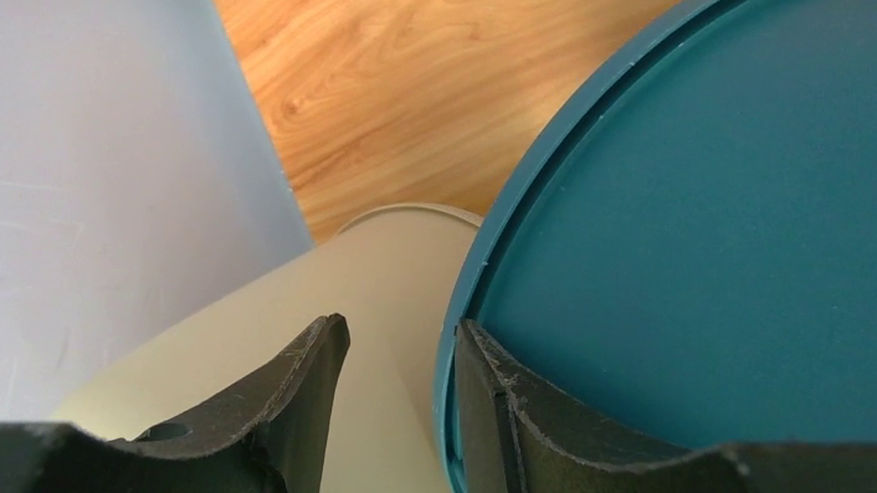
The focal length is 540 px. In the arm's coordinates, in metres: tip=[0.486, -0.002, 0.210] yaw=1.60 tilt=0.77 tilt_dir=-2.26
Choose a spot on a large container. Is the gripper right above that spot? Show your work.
Large container: pixel (687, 275)
Where the gripper would land: (605, 184)
Gap right in the image ≈ 0.065 m
Gap up in the image ≈ 0.025 m, after correcting for the viewing angle (in raw pixels, the point is below the landing spot)
Image right, in the arm's axes = (cos(yaw), sin(yaw)) = (cos(1.60), sin(1.60)) = (-0.029, 1.000)
Image up, in the arm's axes = (-sin(yaw), cos(yaw)) = (-1.000, -0.029)
Move = gap right × image right + gap up × image up = 0.065 × (-0.029, 1.000) + 0.025 × (-1.000, -0.029) = (-0.027, 0.064) m
Goal = tip + move = (0.486, -0.002) + (-0.027, 0.064) = (0.459, 0.062) m
Length of the move = √((-0.027)² + 0.064²) = 0.069 m
Lined up (within 0.02 m)? 0.069 ≥ 0.02, so no
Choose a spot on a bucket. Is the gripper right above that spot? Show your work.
Bucket: pixel (377, 277)
Where the gripper would land: (605, 184)
Gap right in the image ≈ -0.084 m
Gap up in the image ≈ -0.045 m
Image right, in the arm's axes = (cos(yaw), sin(yaw)) = (cos(1.60), sin(1.60)) = (-0.029, 1.000)
Image up, in the arm's axes = (-sin(yaw), cos(yaw)) = (-1.000, -0.029)
Move = gap right × image right + gap up × image up = -0.084 × (-0.029, 1.000) + (-0.045) × (-1.000, -0.029) = (0.047, -0.083) m
Goal = tip + move = (0.486, -0.002) + (0.047, -0.083) = (0.533, -0.085) m
Length of the move = √(0.047² + (-0.083)²) = 0.095 m
Lined up (within 0.02 m)? 0.095 ≥ 0.02, so no
